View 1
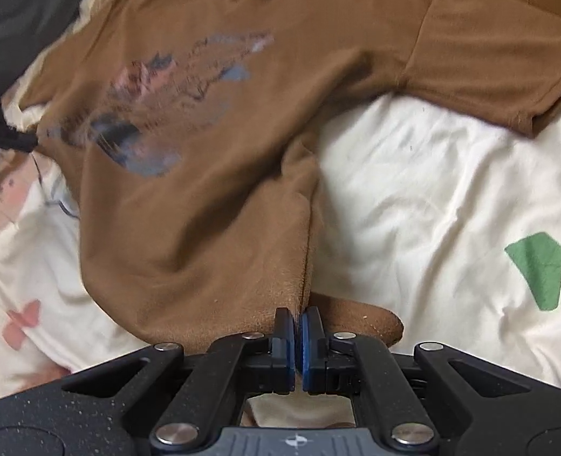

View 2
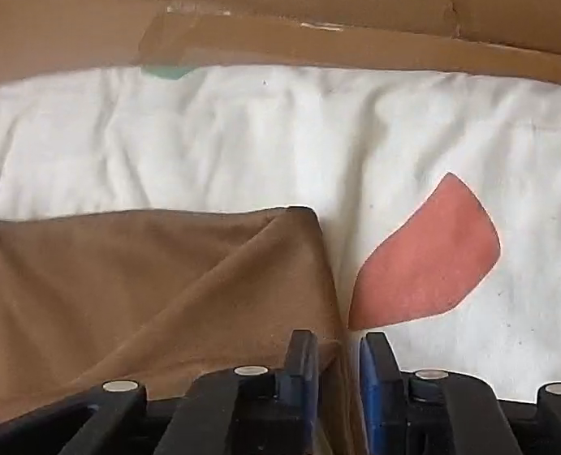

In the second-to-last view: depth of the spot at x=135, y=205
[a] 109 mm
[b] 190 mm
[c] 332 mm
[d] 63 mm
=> c
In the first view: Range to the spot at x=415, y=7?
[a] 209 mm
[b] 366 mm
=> b
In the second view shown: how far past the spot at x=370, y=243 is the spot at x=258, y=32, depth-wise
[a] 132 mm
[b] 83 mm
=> b
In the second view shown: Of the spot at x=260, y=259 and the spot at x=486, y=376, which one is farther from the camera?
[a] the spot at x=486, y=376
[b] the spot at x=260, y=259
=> b
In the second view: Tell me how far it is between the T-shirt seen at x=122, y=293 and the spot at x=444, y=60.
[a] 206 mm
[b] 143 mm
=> a
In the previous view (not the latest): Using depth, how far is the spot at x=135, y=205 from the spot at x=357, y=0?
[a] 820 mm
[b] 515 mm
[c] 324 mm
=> c
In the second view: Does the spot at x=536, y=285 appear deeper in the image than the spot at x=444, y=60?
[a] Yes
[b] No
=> b
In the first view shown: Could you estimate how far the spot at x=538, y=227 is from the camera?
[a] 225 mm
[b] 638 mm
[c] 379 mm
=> a
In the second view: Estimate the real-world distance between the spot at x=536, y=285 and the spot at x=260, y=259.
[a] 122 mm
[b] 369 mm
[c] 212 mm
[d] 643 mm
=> a
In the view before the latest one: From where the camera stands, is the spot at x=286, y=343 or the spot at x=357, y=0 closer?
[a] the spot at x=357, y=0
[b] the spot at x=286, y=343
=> b
